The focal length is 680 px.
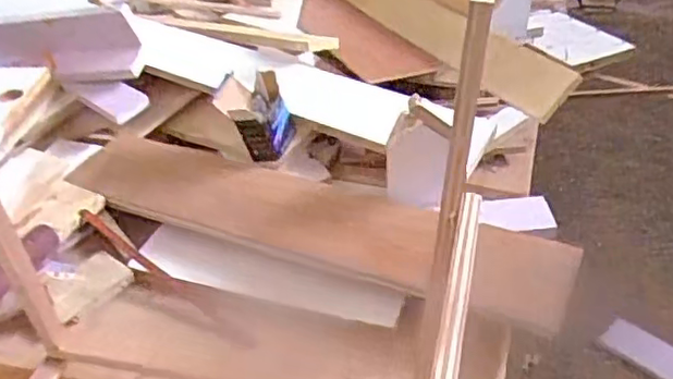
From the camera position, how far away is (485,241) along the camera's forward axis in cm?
77.9

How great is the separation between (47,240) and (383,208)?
1.270ft

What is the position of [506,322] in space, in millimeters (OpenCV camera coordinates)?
(182, 143, 723)

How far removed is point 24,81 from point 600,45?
2.984ft

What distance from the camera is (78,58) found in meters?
1.011

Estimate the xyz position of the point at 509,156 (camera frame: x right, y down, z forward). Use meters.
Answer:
(0.247, -0.048, 0.970)

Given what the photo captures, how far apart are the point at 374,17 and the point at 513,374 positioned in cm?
63.1

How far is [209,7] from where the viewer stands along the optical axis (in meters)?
1.293

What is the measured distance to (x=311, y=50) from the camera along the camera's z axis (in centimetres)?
102.9

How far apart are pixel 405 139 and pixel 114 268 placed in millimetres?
377

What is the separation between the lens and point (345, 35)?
3.624 feet

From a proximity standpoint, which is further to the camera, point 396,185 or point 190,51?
point 190,51

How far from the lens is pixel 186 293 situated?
2.593 feet

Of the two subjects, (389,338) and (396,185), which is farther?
(396,185)

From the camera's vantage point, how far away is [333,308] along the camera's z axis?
29.88 inches

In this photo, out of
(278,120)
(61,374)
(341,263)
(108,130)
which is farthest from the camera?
(108,130)

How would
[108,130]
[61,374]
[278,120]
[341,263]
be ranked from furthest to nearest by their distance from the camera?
[108,130] > [278,120] > [341,263] > [61,374]

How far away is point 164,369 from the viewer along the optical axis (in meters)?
0.690

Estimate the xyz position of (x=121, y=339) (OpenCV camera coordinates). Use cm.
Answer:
(-22.9, 15.9, 71.9)

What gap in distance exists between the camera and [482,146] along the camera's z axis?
96.4 centimetres

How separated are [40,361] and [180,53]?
52.7 centimetres

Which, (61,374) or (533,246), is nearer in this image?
(61,374)

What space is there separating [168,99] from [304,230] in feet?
1.094
